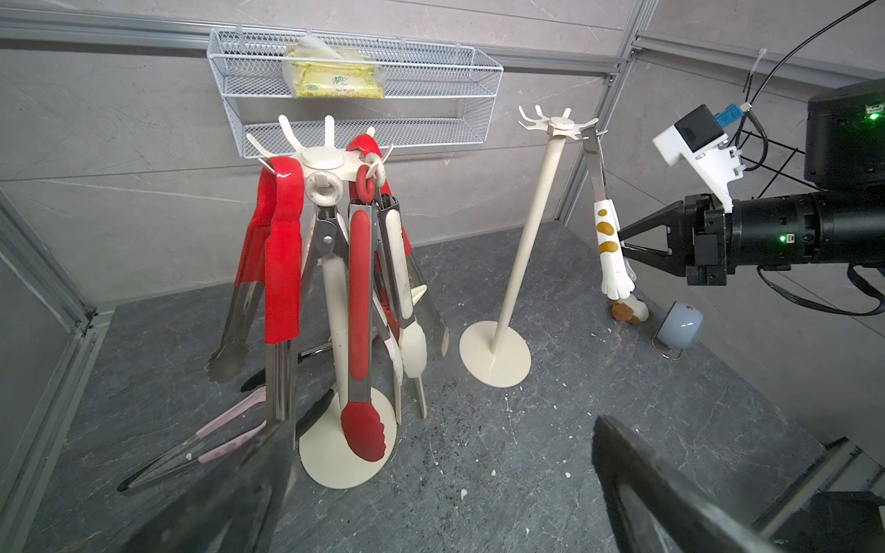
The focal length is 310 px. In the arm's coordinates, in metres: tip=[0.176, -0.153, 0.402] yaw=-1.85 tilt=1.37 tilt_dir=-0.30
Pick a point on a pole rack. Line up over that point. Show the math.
Pole rack: at (527, 239)
Spot straight below the gripper: below the picture
Gap right in the picture ≈ 0.130 m
Gap up in the picture ≈ 0.301 m
Picture right, in the arm's axes = (cos(yaw), sin(yaw)) = (cos(-1.85), sin(-1.85)) = (-0.276, -0.961)
Picture up, in the arm's axes = (-sin(yaw), cos(yaw)) = (0.961, -0.276)
Move = gap right × picture right + gap up × picture up = 0.130 × (-0.276, -0.961) + 0.301 × (0.961, -0.276) = (0.253, -0.208) m
Target = tip + move = (0.176, -0.153) + (0.253, -0.208) = (0.429, -0.361) m
Length of the move = √(0.253² + (-0.208)²) = 0.328 m
Lined up already (within 0.02 m)? 0.328 ≥ 0.02, so no
